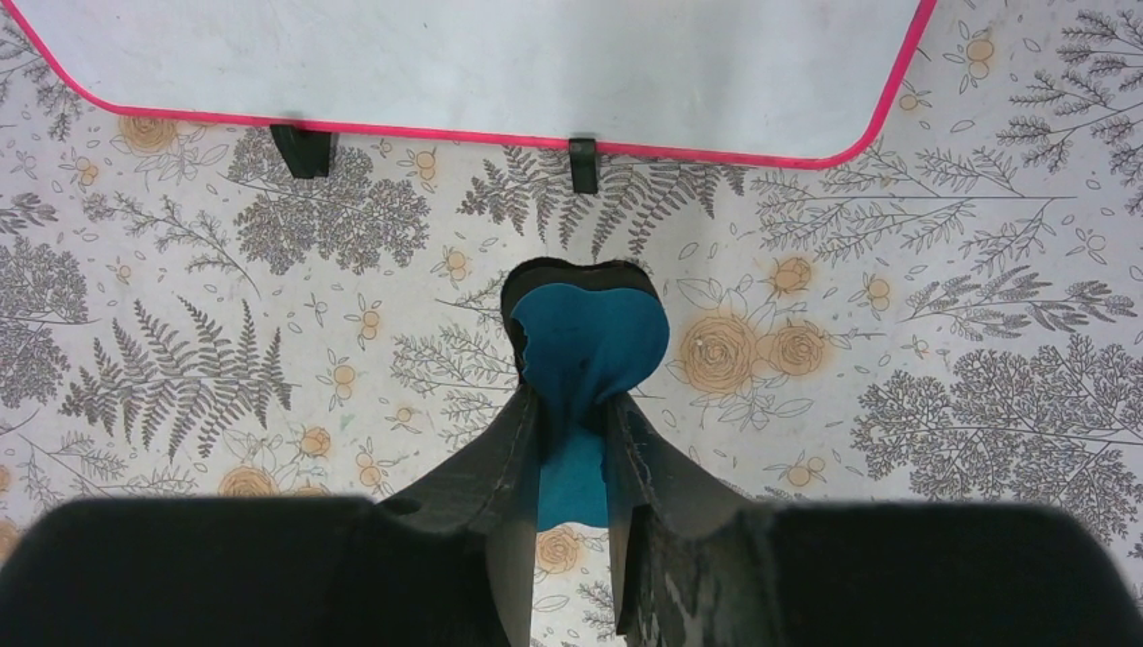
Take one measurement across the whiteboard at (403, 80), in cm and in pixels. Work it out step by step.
Actual size ≈ 41.9 cm
Endpoints: (66, 80), (899, 80)
Apparent size = 899 - 66 = 833 px
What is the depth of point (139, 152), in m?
0.356
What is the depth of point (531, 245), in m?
0.327
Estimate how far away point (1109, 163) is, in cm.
29.0
